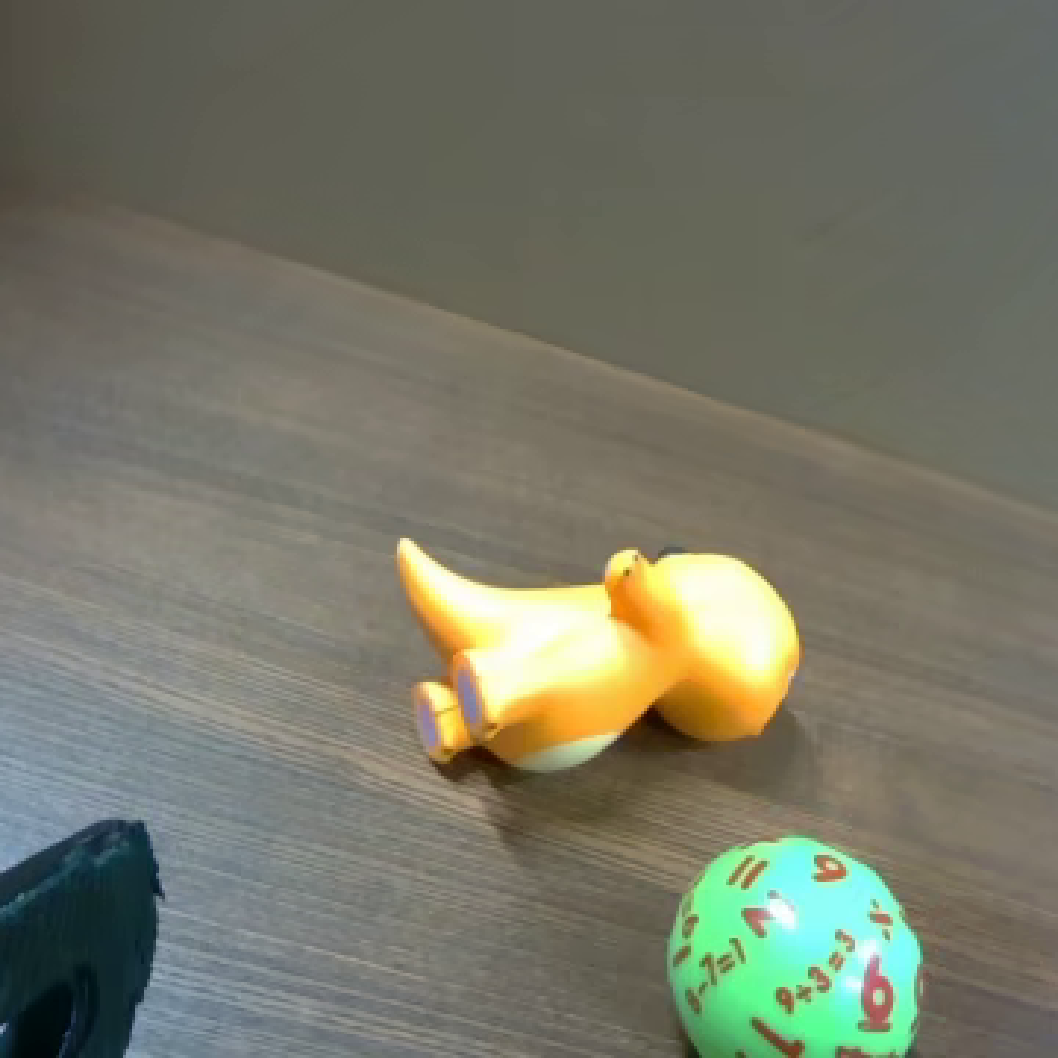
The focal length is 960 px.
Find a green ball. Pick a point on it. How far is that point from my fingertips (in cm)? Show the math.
Where the fingertips would meet: pixel (612, 869), depth ≈ 9.5 cm
Green ball: pixel (797, 965), depth ≈ 22.4 cm
Forward = object depth - fingertip depth = 22.4 - 9.5 = 12.9 cm
Right of the fingertips ≈ 4.2 cm
Down from the fingertips ≈ 6.9 cm
Straight-line distance = √(forward² + right² + down²) = √(12.9² + 4.2² + 6.9²) = 15.2 cm
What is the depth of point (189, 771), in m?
0.289
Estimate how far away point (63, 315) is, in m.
0.490
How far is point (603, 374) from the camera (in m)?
0.616
